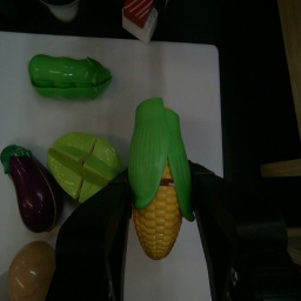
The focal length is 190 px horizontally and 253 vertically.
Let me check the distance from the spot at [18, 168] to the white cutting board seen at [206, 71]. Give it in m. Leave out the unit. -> 0.199
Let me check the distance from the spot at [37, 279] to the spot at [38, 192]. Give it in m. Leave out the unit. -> 0.051
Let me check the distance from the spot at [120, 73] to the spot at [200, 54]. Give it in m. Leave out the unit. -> 0.090
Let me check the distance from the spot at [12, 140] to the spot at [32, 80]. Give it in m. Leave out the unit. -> 0.048
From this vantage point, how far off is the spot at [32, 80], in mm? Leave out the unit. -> 169
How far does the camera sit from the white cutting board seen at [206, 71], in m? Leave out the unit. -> 0.203
